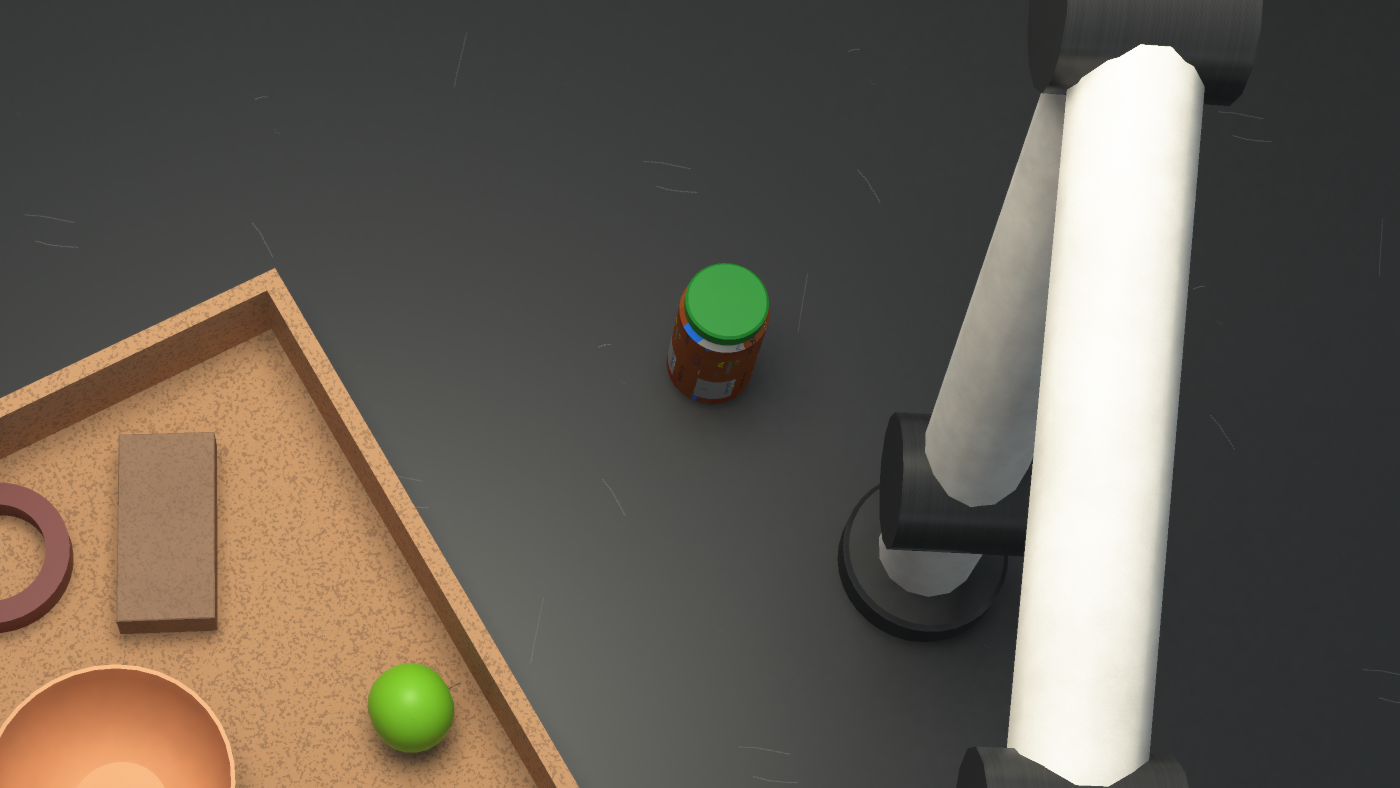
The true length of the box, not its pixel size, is 0.15 m.
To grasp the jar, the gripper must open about 0.07 m.
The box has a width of 0.07 m.
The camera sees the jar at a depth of 1.91 m.
